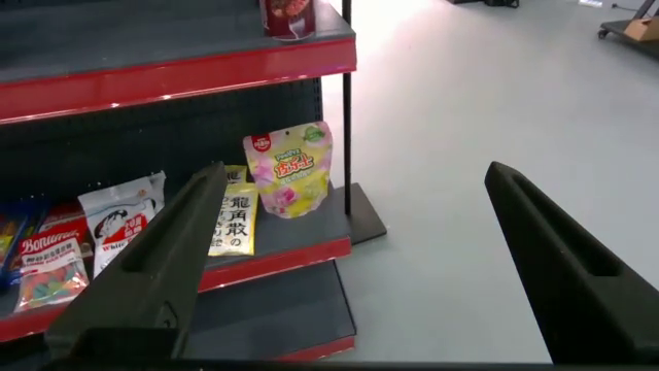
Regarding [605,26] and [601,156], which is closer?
[601,156]

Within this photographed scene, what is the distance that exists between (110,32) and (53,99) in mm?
143

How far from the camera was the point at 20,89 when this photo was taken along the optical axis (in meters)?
0.358

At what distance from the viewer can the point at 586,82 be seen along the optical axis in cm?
209.8

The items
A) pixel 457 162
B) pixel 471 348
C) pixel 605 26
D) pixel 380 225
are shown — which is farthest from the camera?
pixel 605 26

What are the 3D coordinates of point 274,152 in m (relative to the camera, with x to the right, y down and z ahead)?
(-0.108, -0.068, 0.656)

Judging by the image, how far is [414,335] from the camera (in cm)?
106.4

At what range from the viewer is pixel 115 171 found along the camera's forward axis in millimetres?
812

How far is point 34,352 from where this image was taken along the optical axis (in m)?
0.953

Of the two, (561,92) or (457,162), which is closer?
(457,162)

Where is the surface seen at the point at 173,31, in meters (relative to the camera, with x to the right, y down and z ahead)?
(-0.208, -0.206, 0.448)

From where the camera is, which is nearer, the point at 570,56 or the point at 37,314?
the point at 37,314

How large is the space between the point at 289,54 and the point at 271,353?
0.838 metres

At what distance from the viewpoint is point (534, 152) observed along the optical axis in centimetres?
167.9

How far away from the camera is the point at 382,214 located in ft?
4.571

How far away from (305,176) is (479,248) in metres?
0.878

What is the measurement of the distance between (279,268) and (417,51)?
2076mm

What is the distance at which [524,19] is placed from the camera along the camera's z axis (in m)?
2.717

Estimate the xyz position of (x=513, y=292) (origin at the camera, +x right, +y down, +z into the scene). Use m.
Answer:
(0.621, 0.356, 1.167)

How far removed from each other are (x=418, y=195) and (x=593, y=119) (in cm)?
119.7

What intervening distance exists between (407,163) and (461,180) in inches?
9.93

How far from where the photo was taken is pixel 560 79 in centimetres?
211.0

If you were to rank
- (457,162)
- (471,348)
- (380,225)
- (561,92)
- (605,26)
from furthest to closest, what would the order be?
(605,26) → (561,92) → (457,162) → (380,225) → (471,348)
